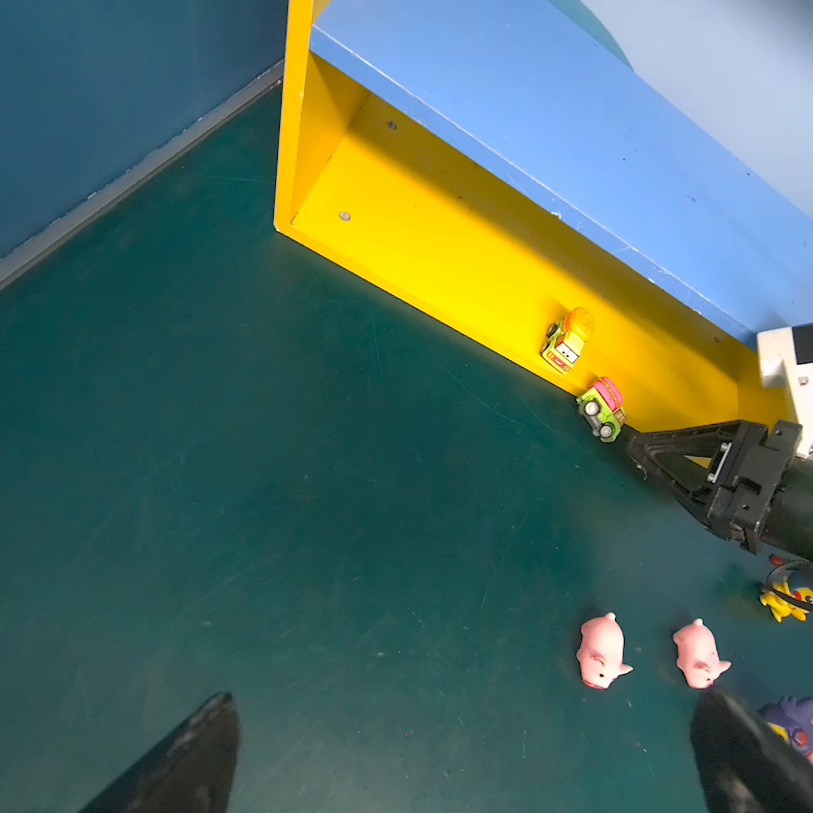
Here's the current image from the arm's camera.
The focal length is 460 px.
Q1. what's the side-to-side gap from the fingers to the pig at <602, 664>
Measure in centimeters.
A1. 9.7 right

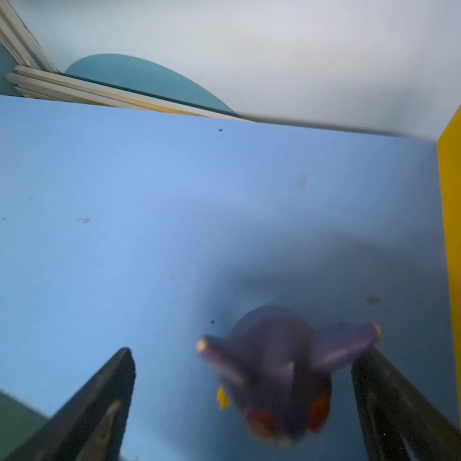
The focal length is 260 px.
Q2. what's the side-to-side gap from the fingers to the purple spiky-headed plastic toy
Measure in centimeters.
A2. 1.7 right

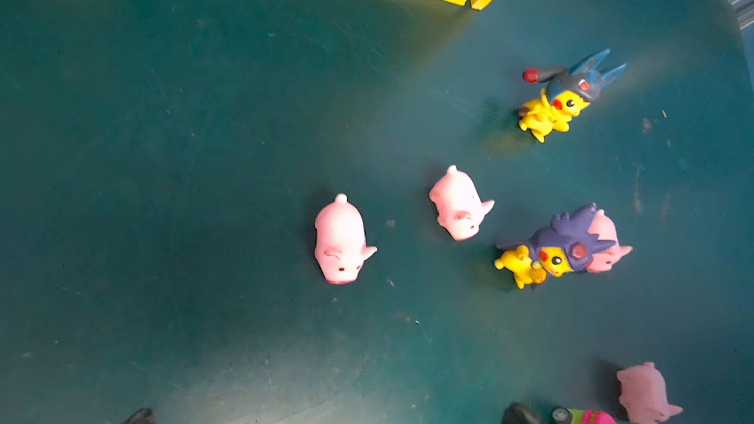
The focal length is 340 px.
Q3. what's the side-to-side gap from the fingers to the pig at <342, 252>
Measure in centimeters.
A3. 0.9 right

